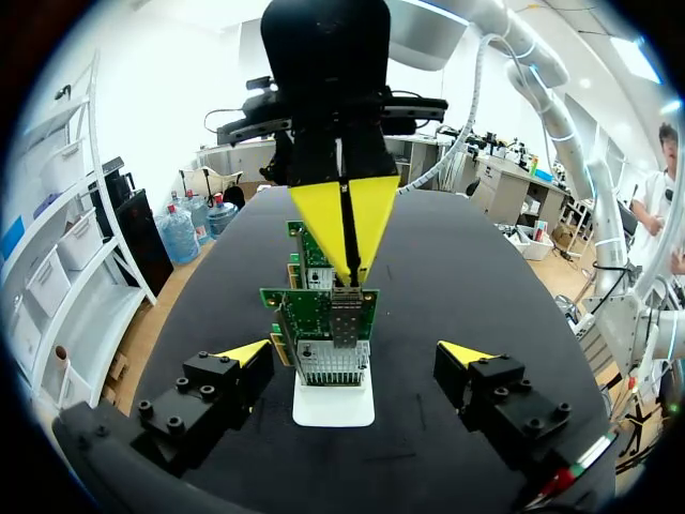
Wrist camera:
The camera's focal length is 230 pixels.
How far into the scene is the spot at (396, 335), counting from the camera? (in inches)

10.6 inches

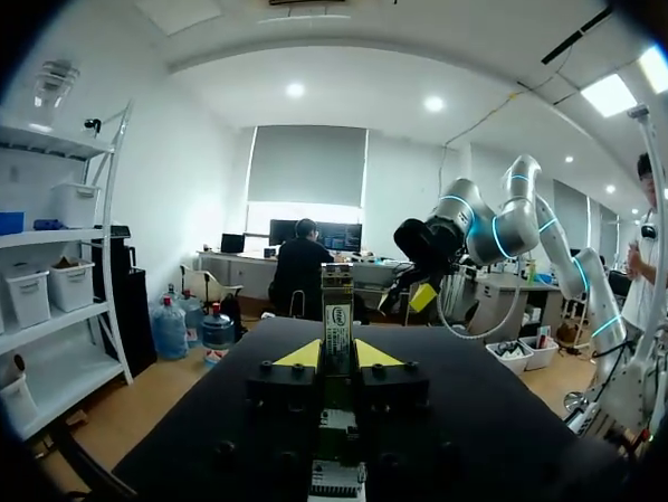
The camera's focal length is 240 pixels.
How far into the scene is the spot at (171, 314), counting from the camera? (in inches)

55.3 inches

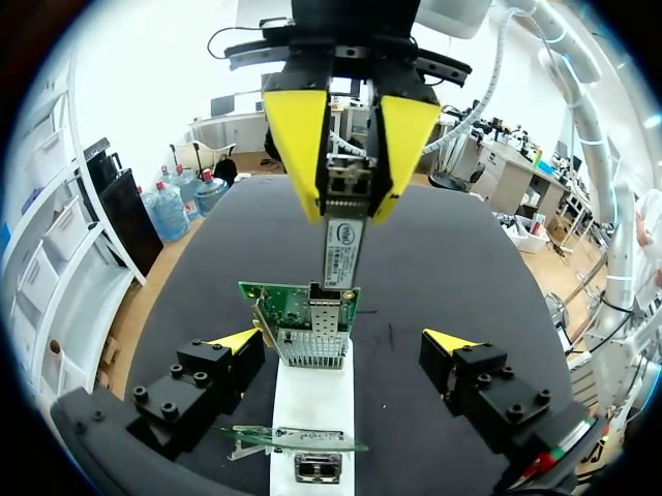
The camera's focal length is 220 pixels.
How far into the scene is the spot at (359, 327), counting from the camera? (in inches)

10.1 inches

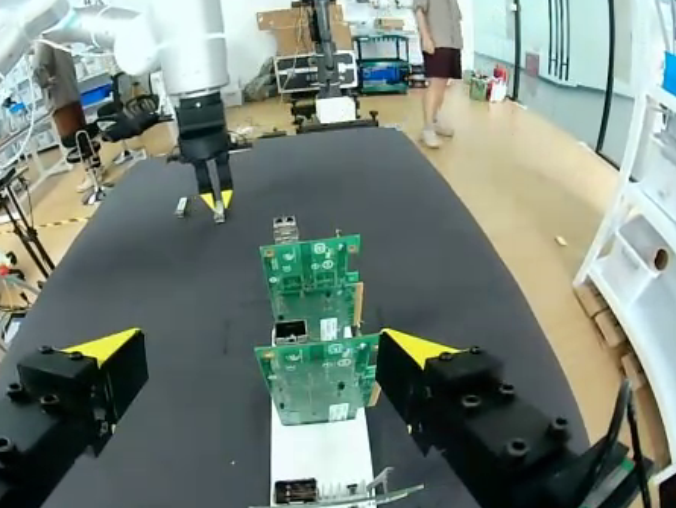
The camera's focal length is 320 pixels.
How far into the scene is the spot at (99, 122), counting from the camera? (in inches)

66.9 inches

